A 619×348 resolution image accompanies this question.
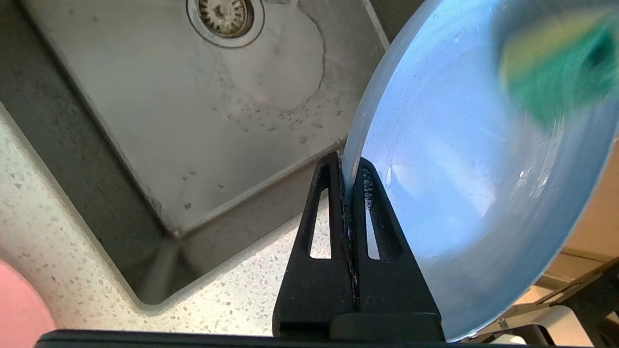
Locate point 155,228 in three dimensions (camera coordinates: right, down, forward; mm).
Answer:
(-212, 69, 425)

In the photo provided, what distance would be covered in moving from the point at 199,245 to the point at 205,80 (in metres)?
0.24

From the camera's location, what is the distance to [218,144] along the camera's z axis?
0.48 meters

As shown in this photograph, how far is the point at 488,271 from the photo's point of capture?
20.3 centimetres

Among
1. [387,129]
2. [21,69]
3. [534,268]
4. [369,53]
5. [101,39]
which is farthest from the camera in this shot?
[369,53]

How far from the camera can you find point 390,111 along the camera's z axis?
0.14 meters

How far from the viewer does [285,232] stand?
0.963ft

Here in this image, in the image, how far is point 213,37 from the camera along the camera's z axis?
48.2cm

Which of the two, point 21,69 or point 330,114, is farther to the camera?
point 330,114

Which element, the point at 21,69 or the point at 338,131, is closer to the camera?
the point at 21,69

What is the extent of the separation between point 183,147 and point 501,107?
41.0cm

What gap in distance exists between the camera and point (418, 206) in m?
0.18

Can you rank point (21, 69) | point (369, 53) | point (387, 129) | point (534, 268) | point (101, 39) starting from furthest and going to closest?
point (369, 53)
point (101, 39)
point (21, 69)
point (534, 268)
point (387, 129)

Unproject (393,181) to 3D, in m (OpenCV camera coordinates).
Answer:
(0.043, 0.002, 0.166)

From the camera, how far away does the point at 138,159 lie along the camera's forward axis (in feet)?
1.45

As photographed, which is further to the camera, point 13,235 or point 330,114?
point 330,114

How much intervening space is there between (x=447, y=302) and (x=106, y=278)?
254 millimetres

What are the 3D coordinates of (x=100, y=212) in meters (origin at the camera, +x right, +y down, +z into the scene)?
(-0.200, 0.033, 0.295)

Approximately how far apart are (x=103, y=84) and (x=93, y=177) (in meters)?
0.18

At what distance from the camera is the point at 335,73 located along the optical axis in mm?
543

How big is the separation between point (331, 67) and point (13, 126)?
429mm

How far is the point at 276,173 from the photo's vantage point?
19.85 inches

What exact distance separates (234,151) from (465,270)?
0.37m
